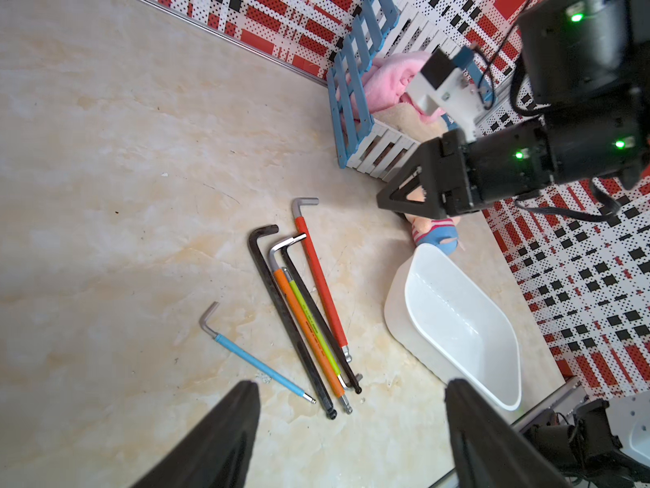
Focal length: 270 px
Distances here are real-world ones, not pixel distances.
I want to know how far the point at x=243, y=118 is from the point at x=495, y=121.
~77.9 centimetres

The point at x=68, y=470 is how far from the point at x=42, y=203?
~20.8 centimetres

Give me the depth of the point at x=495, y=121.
~81.2 centimetres

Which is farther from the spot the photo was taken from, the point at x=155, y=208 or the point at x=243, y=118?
the point at x=243, y=118

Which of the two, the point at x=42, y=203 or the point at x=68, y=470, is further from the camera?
the point at x=42, y=203

